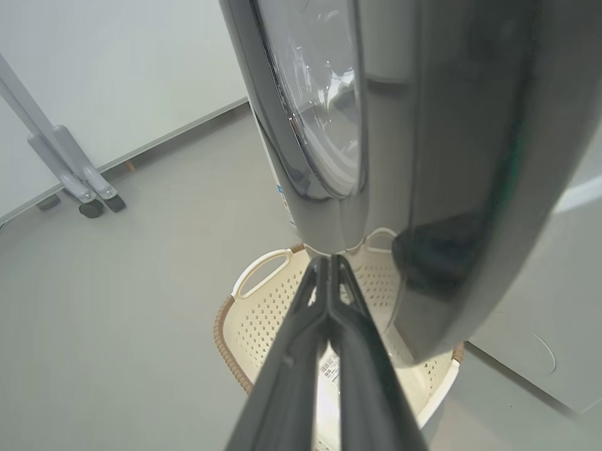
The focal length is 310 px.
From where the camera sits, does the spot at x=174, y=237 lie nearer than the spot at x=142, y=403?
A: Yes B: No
B
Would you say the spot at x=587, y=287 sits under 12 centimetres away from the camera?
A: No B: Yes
A
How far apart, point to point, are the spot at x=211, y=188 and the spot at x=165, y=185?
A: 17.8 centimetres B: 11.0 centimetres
A
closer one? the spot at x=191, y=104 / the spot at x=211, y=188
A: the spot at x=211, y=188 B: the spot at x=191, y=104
A
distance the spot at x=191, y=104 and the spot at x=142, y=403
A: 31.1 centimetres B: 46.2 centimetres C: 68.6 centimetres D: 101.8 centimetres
D
